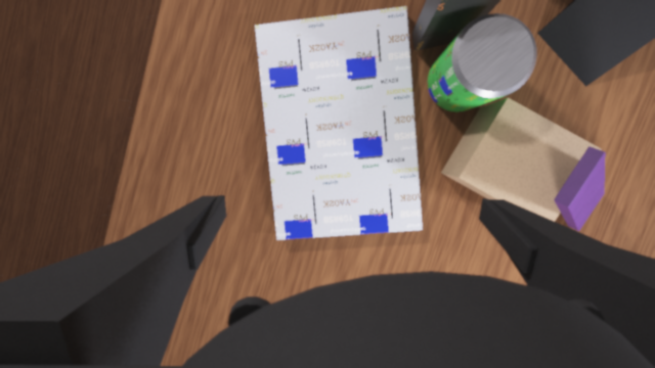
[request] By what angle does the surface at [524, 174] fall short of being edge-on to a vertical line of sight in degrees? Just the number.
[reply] 90
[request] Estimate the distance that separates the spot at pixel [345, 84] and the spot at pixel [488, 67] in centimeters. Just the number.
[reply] 15.7
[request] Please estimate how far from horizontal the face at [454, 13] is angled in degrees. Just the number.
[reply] 90
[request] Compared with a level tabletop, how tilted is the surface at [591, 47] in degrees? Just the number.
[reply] 27
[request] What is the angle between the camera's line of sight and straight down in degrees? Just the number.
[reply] 7
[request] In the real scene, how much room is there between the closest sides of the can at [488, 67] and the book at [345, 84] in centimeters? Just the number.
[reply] 1.9
